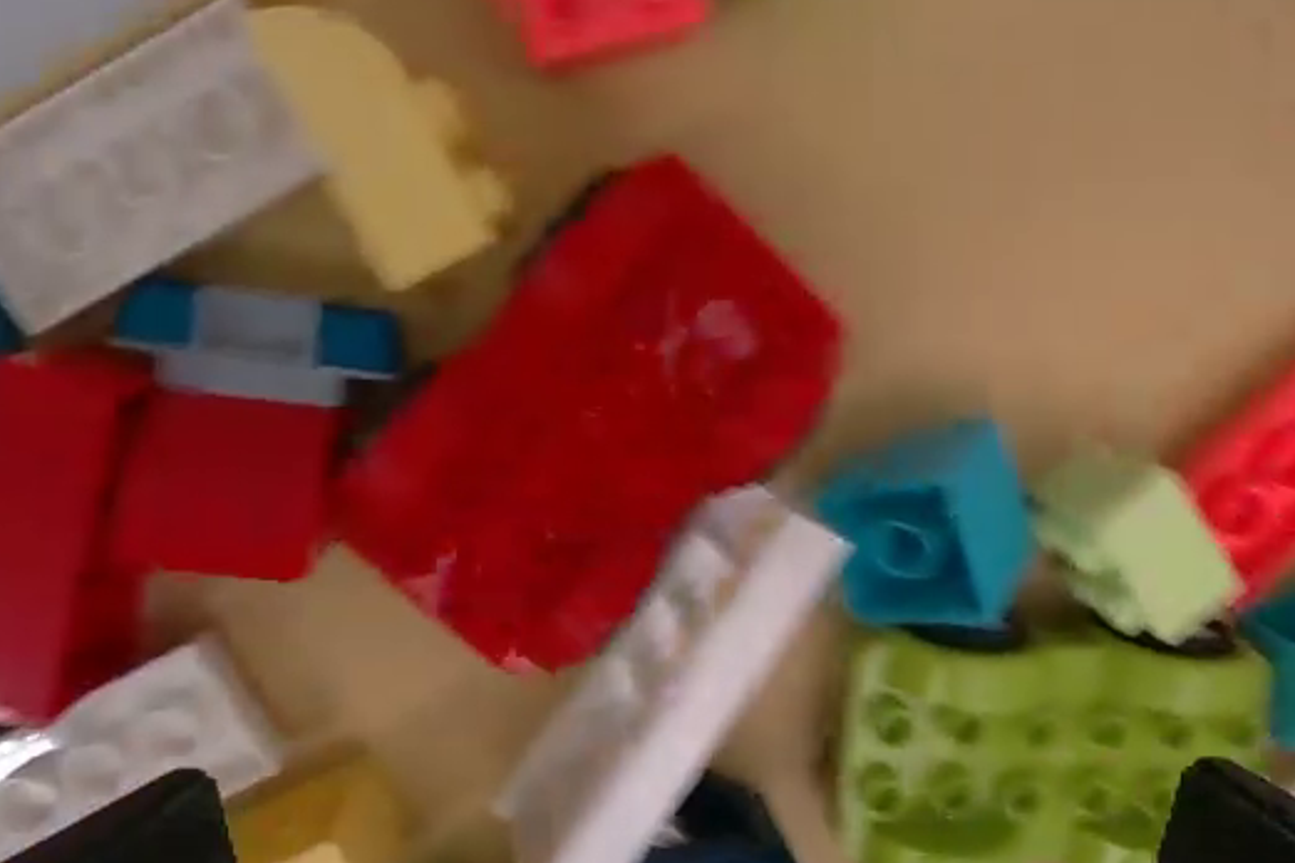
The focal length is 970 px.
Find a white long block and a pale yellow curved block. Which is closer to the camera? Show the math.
White long block: pixel (668, 722), depth ≈ 18.6 cm
Pale yellow curved block: pixel (393, 142), depth ≈ 16.3 cm
Depths: 16.3 < 18.6
Answer: pale yellow curved block
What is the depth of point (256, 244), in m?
0.191
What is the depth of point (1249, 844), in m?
0.080
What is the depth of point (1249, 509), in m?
0.214
